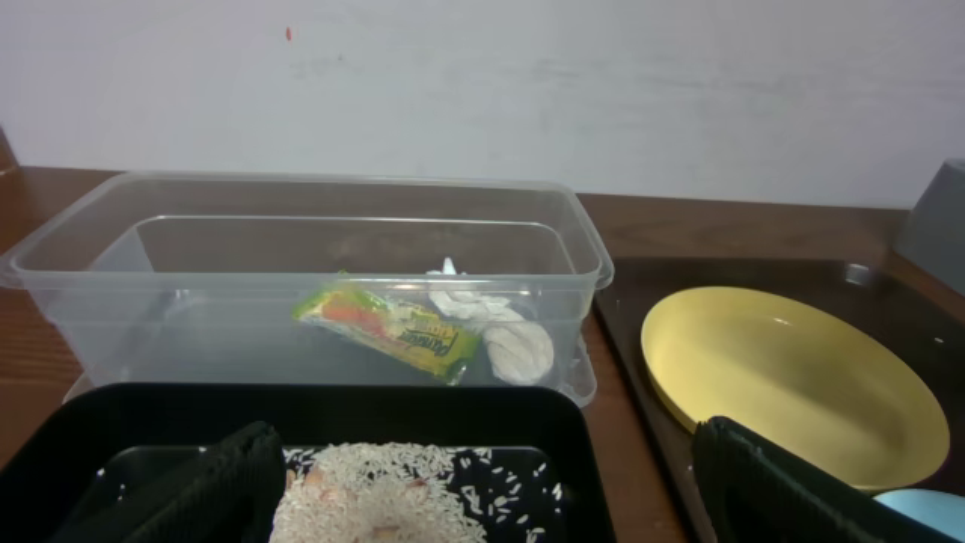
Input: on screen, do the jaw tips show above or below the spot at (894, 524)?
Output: Above
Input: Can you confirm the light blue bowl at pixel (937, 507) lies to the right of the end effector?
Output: Yes
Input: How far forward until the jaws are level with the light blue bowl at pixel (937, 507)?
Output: 3.2 in
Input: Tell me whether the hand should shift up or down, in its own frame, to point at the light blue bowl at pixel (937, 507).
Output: Down
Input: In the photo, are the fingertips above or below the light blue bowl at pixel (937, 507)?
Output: Above
